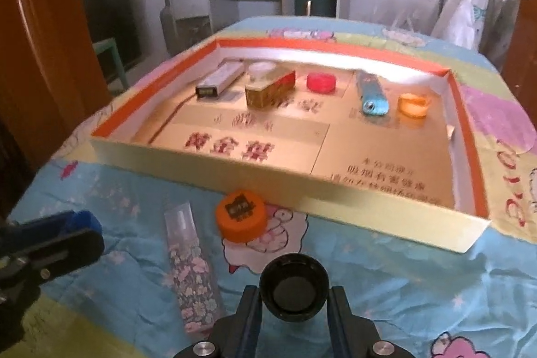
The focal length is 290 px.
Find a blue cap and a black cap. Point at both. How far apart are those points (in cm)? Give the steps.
Blue cap: pixel (87, 220), depth ≈ 12.4 cm
Black cap: pixel (294, 286), depth ≈ 12.5 cm
Gap across the image ≈ 11.6 cm
Depth gap = 12.5 - 12.4 = 0.1 cm
Total distance = √(gap across the image² + depth gap²) = √(11.6² + 0.1²) = 11.6 cm
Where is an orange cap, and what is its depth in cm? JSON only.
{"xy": [241, 215], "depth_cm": 16.1}
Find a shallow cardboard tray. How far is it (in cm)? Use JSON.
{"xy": [348, 193], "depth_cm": 14.9}
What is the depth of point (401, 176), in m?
0.191
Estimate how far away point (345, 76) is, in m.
0.286
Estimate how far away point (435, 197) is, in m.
0.180
